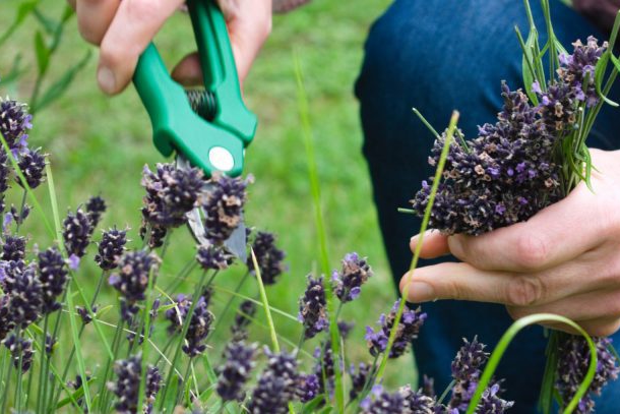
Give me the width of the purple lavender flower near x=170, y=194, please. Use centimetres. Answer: 2.7 cm
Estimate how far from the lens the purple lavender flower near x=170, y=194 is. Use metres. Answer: 0.703 m
